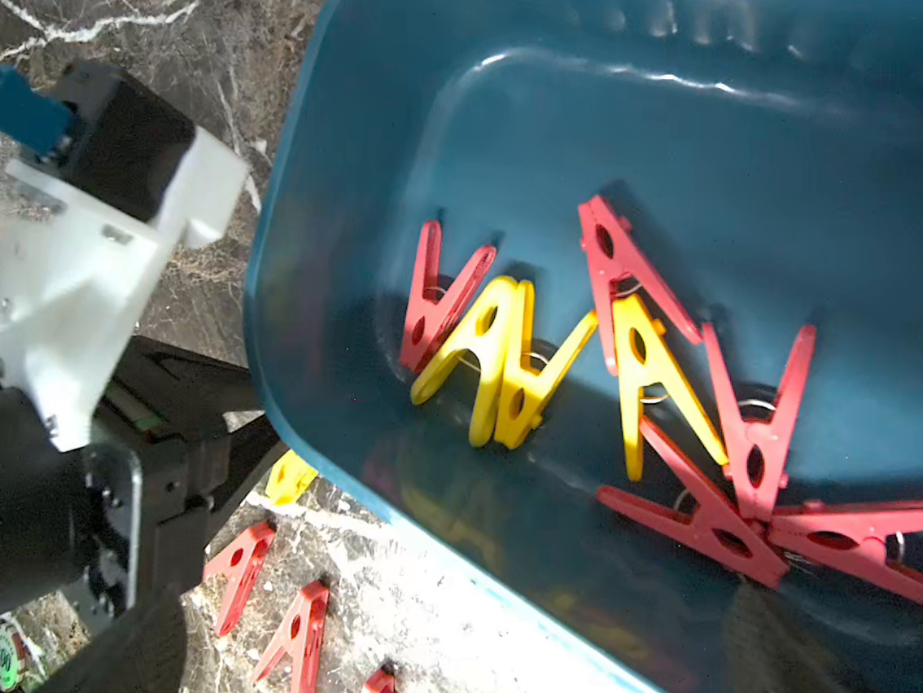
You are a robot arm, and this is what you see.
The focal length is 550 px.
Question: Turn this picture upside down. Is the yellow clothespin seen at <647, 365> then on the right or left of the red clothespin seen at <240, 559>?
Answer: left

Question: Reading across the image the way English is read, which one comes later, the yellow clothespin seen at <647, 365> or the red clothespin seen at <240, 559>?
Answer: the yellow clothespin

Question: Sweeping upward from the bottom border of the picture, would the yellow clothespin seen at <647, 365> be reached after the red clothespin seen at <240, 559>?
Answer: yes

